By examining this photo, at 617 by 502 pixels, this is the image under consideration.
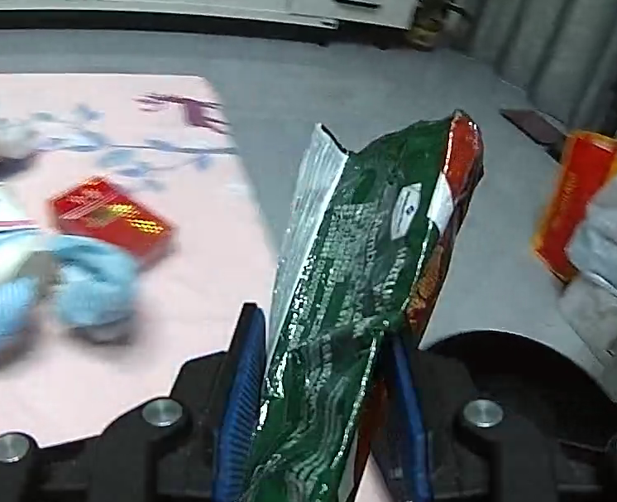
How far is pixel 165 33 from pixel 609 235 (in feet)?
5.455

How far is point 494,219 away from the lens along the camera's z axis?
1325mm

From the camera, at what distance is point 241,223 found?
0.424 metres

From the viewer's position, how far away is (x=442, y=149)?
0.117 meters

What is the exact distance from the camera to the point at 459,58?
2423mm

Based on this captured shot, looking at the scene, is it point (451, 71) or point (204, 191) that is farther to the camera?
point (451, 71)

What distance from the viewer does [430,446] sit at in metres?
0.077

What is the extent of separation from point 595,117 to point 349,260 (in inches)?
88.47

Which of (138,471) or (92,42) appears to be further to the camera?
(92,42)

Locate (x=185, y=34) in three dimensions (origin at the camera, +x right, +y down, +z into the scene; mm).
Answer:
(-485, -829, 1806)

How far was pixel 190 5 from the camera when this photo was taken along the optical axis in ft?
5.662

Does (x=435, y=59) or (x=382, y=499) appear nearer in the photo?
(x=382, y=499)

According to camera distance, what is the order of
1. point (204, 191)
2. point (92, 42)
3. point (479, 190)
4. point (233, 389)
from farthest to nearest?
point (92, 42), point (479, 190), point (204, 191), point (233, 389)

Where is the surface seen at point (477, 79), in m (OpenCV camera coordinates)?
(0.813, -0.807, 2.242)

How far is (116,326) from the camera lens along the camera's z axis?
0.302m

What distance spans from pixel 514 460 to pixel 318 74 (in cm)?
185.5

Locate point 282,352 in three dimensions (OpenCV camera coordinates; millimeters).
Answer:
(-6, 24, 119)

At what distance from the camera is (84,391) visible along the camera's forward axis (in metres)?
0.275

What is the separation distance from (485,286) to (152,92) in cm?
83.7

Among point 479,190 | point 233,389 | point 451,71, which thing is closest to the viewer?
point 233,389

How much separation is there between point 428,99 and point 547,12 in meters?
0.886

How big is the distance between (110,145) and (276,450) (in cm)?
42.7

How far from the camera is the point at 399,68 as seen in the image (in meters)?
2.060
